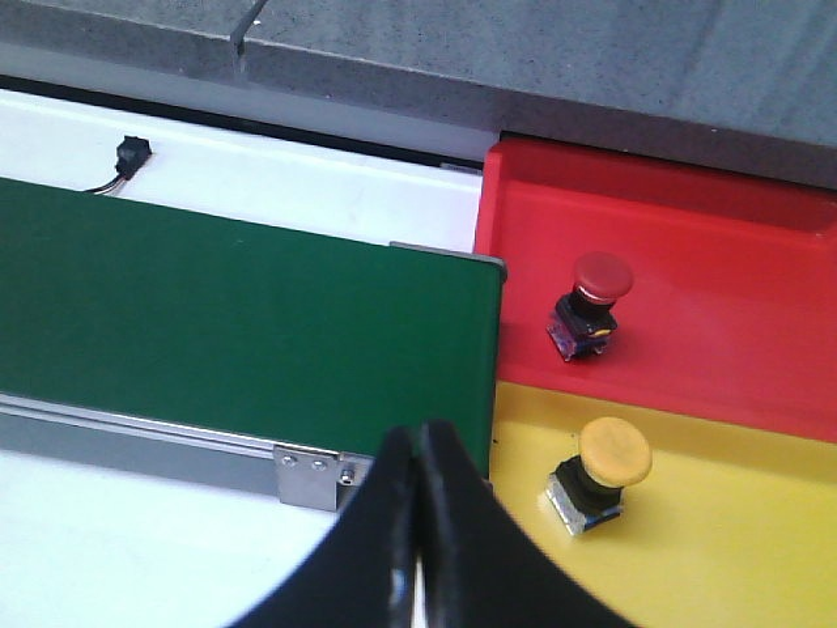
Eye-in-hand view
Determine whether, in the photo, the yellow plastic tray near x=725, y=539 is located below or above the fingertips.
below

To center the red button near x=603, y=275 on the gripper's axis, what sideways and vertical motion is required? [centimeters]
right 11.5 cm, then down 5.9 cm

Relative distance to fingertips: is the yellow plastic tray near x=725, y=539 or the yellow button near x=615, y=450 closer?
the yellow button

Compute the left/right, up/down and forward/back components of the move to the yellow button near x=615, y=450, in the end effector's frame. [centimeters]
right 10.0 cm, then down 12.1 cm, then forward 19.0 cm

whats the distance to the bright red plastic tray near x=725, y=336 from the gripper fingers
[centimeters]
43.8 cm

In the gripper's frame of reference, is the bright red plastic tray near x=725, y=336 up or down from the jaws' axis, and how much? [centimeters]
down 12.7 cm

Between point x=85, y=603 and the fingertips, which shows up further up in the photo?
the fingertips

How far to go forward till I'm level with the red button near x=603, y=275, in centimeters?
29.3 cm

